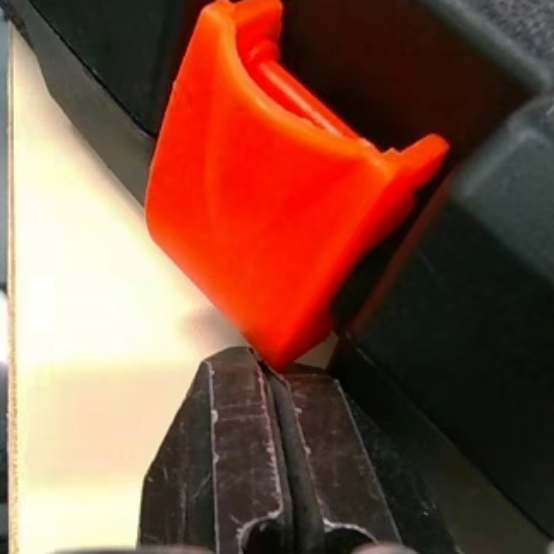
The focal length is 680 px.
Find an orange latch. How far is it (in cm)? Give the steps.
Pixel: (278, 239)
Opposite edges: (171, 94), (362, 256)
Apparent span = √((362 - 171)² + (256 - 94)²) = 250 px
True span ≈ 3.0 cm
Distance = focal length × true span / apparent span = 680 × 3.0 / 250 = 8.2 cm
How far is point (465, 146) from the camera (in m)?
0.068
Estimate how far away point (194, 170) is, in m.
0.082
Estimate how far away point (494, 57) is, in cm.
6.3
